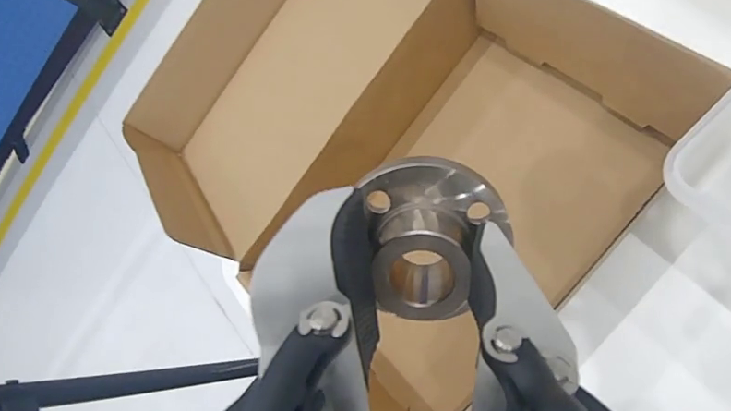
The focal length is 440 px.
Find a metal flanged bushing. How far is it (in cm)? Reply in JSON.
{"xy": [427, 208], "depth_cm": 13.2}
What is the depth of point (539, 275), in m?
0.326
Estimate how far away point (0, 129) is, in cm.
161.0
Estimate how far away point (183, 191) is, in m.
0.406
